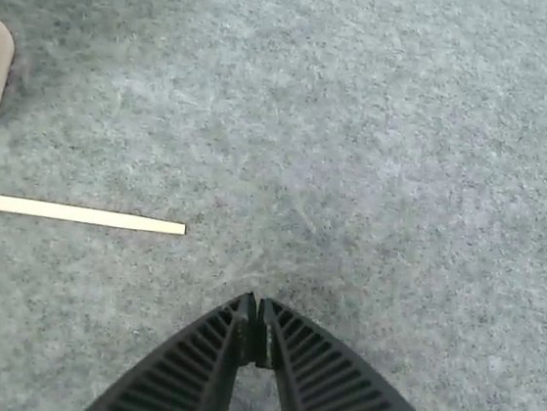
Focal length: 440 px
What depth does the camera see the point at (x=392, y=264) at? 8.4 inches
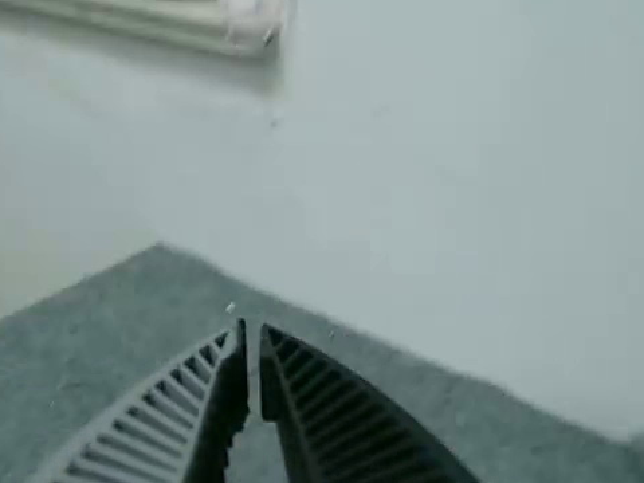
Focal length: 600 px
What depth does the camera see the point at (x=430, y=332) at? 23.4 inches
